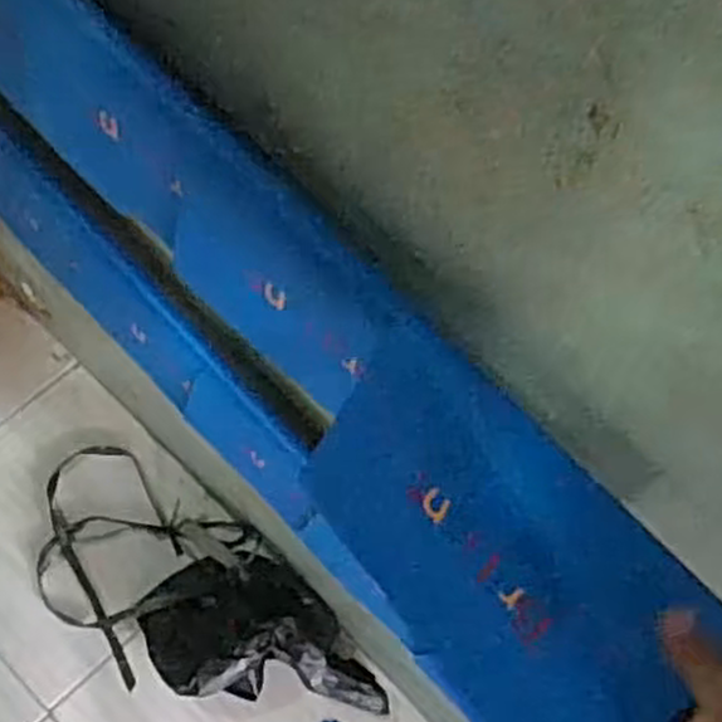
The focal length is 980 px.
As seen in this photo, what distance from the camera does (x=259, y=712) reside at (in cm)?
134.7

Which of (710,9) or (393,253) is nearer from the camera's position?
(710,9)

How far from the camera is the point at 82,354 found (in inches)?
60.85

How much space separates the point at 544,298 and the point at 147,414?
1041 millimetres

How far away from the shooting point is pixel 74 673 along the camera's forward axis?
1337 millimetres

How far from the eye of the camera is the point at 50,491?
146.0 cm

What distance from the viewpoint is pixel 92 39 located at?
70.7 cm

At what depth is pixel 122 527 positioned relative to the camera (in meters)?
1.444

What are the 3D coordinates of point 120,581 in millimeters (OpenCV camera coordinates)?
(-359, 329, 1407)

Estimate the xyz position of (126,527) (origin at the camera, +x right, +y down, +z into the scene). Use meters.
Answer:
(-0.357, 0.253, 1.444)

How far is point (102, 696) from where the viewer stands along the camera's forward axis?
1328mm

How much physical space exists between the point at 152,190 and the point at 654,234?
1.226 feet

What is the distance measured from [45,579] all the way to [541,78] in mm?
1154

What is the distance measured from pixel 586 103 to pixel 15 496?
1.195m

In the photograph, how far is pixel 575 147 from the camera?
0.508 metres

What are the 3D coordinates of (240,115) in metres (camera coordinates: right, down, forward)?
(-0.081, -0.158, 0.660)

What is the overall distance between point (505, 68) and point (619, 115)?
0.213 ft

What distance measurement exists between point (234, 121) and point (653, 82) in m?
0.299

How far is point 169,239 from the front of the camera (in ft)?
2.453
